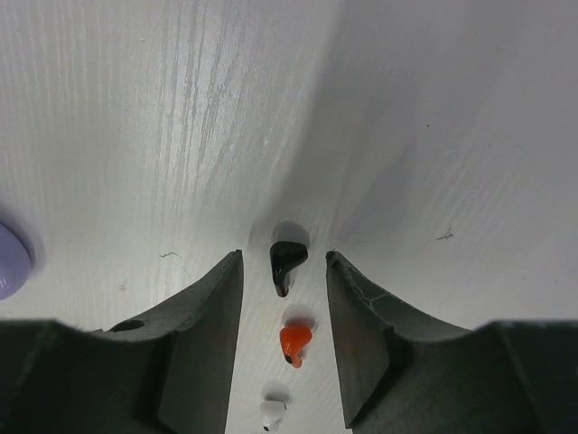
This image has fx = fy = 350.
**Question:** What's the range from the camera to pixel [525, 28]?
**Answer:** ~10.6 centimetres

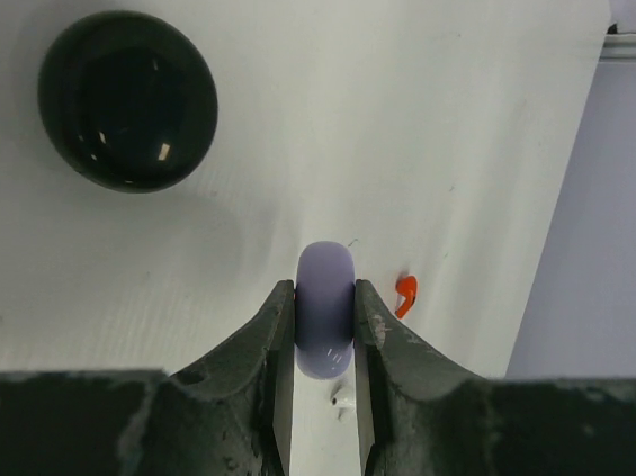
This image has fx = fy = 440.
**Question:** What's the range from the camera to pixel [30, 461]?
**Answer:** ~3.2 centimetres

